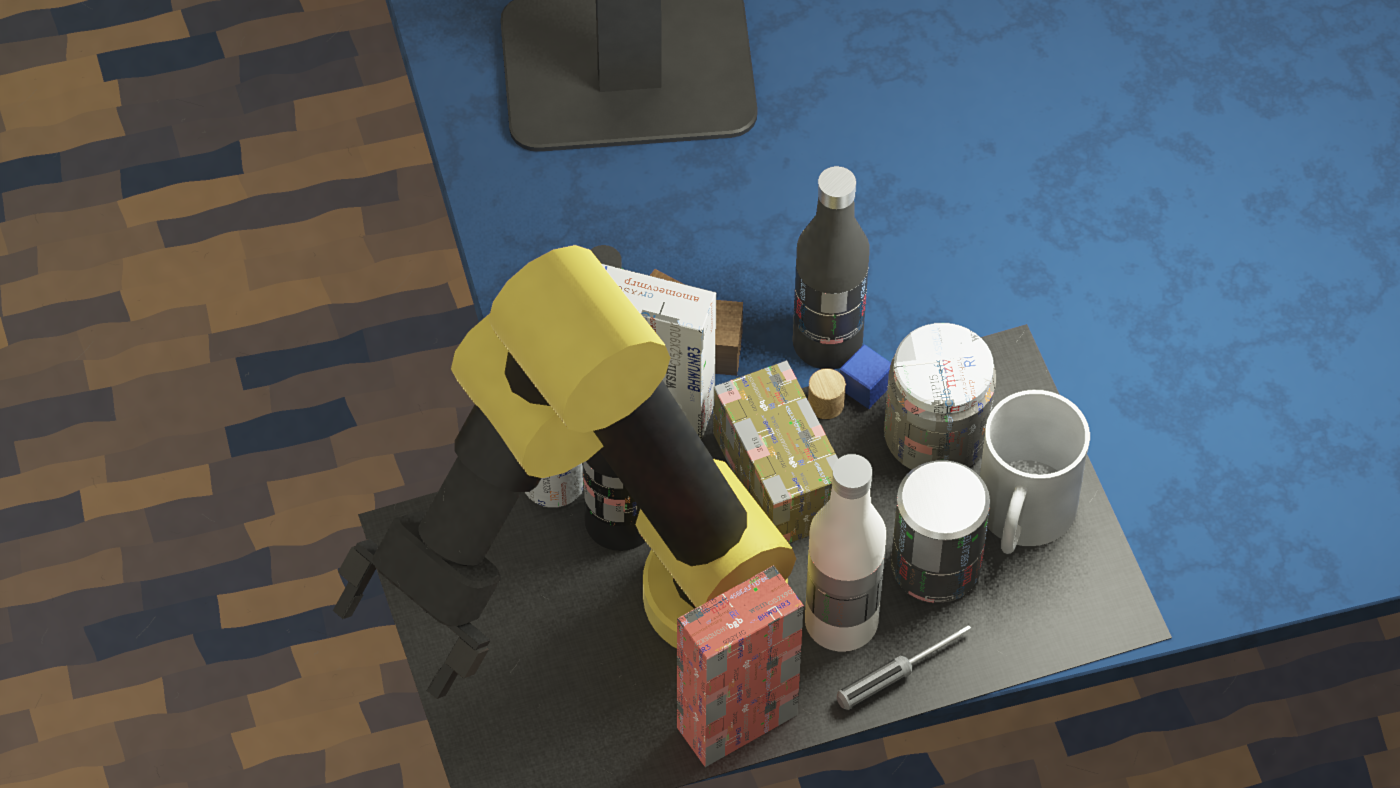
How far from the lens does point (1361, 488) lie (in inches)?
125.59

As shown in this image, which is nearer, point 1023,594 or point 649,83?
point 1023,594

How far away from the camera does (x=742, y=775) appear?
3862 mm

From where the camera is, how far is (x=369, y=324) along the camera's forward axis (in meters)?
4.15

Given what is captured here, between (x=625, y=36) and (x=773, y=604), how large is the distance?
638 mm

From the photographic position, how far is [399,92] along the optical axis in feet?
14.19

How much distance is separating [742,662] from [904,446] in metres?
0.32

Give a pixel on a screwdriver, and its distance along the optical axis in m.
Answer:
(885, 676), 3.070 m

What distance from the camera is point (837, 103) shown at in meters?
3.40

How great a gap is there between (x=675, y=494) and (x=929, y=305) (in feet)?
1.60

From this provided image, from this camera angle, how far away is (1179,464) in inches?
126.06

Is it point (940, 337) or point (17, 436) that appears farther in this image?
point (17, 436)

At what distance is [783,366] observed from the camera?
3164 millimetres

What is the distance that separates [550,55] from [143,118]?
1012 millimetres

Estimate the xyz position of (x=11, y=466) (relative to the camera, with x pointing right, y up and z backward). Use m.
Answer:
(-0.729, -0.077, -4.055)

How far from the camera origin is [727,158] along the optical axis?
3.37 metres

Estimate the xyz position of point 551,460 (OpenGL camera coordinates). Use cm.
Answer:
(-10.7, -4.8, -276.0)

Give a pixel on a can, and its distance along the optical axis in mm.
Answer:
(940, 531), 3036 mm

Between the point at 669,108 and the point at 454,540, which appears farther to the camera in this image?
the point at 669,108
